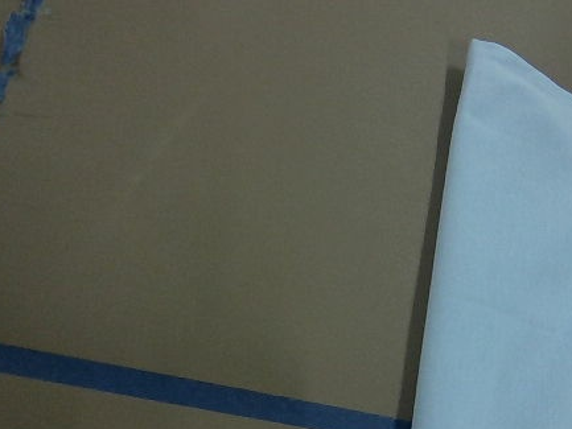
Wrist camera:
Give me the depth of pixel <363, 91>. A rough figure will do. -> 30 centimetres
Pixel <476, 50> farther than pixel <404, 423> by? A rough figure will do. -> 8 centimetres
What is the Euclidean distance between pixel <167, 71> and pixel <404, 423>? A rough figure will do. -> 18 centimetres
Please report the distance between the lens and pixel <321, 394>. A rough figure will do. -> 24 centimetres
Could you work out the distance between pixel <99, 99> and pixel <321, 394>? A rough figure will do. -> 16 centimetres
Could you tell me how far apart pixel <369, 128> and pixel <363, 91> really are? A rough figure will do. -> 2 centimetres
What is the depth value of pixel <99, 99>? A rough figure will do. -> 27 centimetres
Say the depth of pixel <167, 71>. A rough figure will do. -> 29 centimetres
